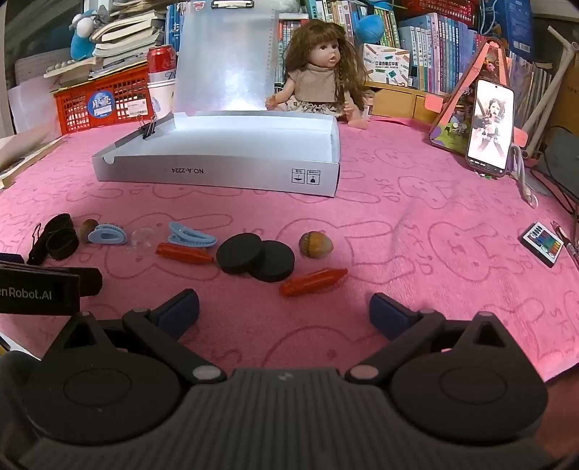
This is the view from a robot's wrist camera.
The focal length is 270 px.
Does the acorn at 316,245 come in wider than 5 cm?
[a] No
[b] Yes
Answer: [a]
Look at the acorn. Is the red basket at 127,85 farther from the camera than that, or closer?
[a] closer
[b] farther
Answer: [b]
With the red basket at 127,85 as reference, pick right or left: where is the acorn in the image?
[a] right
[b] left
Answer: [a]
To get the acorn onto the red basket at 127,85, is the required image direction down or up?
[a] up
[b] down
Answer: [a]
